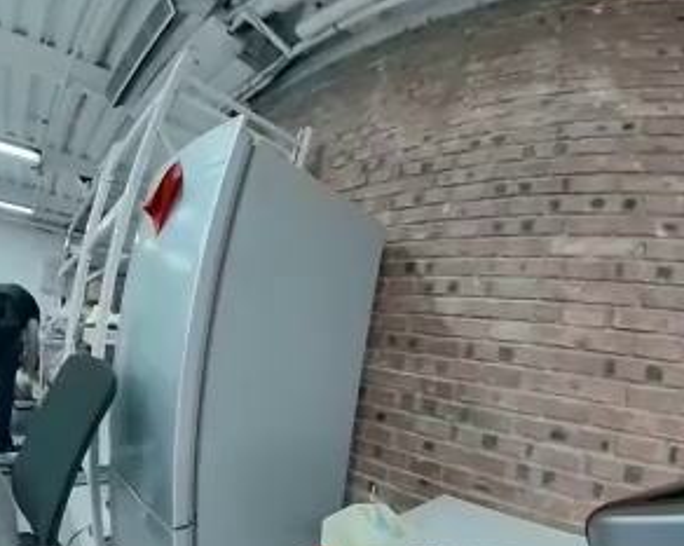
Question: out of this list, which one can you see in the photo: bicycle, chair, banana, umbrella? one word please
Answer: chair

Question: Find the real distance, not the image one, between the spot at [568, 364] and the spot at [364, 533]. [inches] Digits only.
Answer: 23.6

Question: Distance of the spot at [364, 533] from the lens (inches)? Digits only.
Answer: 15.3

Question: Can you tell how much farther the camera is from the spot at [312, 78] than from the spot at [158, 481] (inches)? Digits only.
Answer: 50.6

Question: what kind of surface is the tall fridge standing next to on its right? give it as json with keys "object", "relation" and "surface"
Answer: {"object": "fridge", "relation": "next to", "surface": "brick wall"}

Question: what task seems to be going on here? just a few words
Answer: no clear task visible

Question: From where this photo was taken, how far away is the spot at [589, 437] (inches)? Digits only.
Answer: 23.3

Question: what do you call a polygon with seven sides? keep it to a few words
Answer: a heptagon

